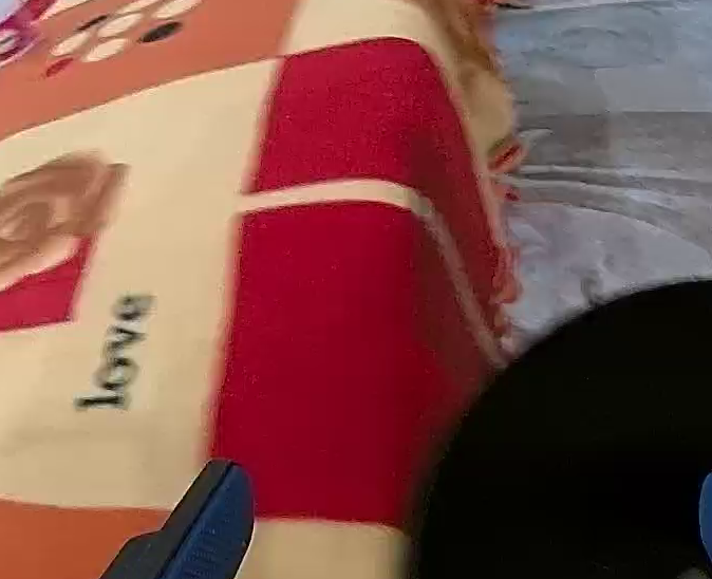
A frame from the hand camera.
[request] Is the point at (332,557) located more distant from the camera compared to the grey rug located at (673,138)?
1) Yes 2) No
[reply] 2)
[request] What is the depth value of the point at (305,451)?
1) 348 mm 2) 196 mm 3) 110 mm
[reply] 2)
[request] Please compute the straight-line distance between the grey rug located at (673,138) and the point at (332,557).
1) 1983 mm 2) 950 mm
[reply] 2)
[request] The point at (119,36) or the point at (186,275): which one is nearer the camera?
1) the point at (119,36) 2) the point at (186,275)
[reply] 2)
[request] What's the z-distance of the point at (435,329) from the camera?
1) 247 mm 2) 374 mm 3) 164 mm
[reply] 1)
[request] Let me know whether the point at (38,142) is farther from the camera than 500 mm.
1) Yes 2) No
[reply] 2)
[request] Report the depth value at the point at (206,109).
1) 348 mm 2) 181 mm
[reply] 1)
